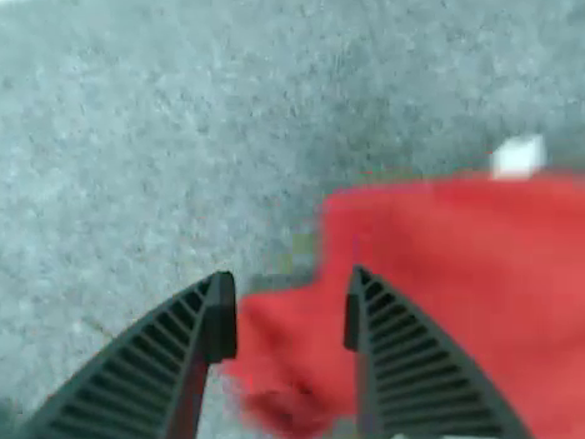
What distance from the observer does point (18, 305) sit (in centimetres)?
26.6

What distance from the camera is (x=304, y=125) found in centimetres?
28.5

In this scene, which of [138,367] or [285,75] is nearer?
[138,367]

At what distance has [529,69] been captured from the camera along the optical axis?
0.290 metres

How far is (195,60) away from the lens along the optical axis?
0.295 m

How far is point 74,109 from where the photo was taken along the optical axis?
290 millimetres

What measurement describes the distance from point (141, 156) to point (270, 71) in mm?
80

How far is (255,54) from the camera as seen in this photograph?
295mm

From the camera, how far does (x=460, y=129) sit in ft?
0.928

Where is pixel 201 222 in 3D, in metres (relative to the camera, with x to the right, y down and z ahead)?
(-0.044, 0.001, 0.274)

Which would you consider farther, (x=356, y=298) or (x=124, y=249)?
(x=124, y=249)

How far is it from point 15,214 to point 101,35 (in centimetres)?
10.6

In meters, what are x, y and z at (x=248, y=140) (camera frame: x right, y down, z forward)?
(-0.022, -0.040, 0.283)

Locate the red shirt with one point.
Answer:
(498, 270)

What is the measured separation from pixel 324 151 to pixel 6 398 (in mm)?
187

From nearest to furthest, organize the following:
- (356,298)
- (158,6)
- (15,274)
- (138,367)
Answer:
(138,367), (356,298), (15,274), (158,6)

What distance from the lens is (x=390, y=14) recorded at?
0.979 ft

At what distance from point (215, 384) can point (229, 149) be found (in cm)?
11.3
